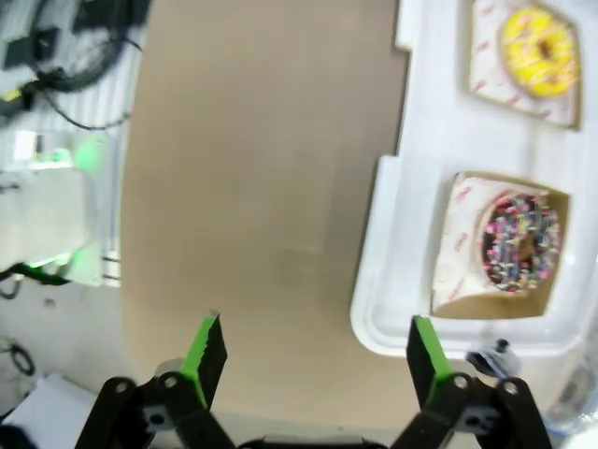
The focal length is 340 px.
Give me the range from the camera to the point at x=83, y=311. 51.3 inches.
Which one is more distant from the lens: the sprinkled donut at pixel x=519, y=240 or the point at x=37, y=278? The point at x=37, y=278.
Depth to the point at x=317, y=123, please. 11.4 inches.
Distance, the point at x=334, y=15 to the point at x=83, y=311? 61.4 inches.
